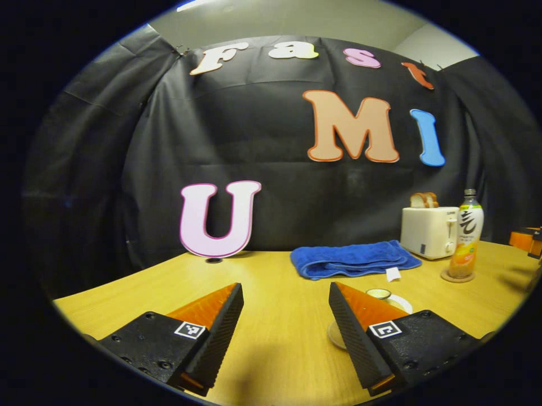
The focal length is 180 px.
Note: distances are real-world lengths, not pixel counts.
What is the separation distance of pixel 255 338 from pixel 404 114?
0.90m

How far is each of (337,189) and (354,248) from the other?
0.23 meters

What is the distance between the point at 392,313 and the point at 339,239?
557 mm

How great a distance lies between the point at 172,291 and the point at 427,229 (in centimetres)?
63.3

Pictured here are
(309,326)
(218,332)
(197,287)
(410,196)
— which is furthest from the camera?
(410,196)

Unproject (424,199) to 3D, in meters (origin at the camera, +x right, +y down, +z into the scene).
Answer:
(0.462, -0.014, 0.404)

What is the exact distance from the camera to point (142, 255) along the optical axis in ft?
1.74

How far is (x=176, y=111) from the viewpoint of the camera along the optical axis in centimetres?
60.3

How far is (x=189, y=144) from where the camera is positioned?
62.2 cm

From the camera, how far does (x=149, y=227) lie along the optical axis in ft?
1.79

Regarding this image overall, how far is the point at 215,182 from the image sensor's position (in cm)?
63.8

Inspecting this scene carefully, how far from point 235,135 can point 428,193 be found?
2.272 ft

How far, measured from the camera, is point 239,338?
16.0cm

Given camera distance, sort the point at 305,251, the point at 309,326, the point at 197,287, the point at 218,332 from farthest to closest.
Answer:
the point at 305,251, the point at 197,287, the point at 309,326, the point at 218,332

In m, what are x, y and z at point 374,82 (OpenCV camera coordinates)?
(0.424, -0.595, 0.510)

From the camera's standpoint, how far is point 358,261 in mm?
377

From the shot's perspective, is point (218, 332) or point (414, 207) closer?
point (218, 332)

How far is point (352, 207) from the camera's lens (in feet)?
1.90

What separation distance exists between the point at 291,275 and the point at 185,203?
452 millimetres

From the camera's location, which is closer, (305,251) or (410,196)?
(305,251)

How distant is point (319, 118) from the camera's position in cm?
52.8

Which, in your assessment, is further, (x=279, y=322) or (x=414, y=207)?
(x=414, y=207)

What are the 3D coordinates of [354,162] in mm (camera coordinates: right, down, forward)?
(280, -157, 550)
